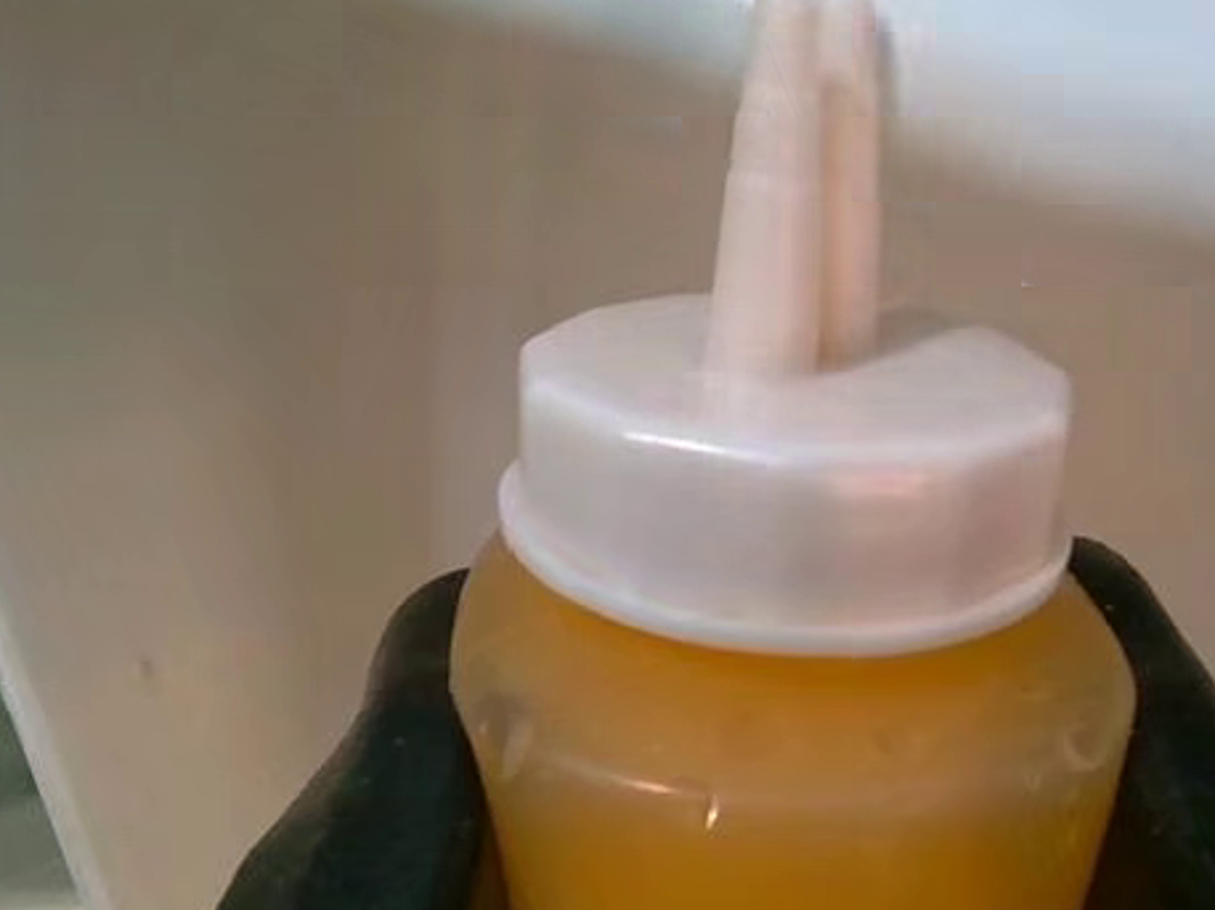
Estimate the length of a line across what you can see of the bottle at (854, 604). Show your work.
Actual size: about 4.0 cm
Endpoints: (462, 604), (1088, 604)
Size in pixels = 1088 - 462 = 626 px
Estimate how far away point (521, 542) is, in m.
0.07
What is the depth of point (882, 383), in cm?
6.1
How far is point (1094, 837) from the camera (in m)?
0.06
